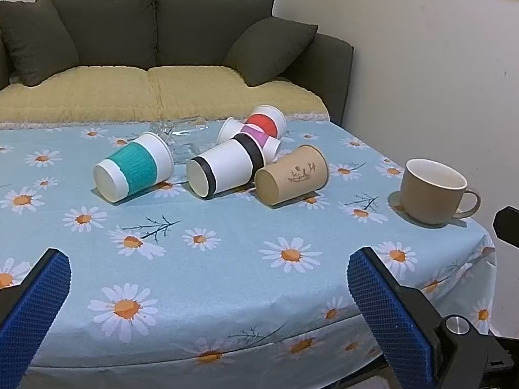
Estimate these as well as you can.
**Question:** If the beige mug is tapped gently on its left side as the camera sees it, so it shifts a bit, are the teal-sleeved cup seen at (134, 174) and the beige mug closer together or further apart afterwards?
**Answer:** further apart

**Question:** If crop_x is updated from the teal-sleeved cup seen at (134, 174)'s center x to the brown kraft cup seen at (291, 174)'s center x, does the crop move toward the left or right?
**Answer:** right

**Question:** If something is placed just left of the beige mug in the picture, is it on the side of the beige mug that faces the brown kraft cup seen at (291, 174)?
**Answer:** yes

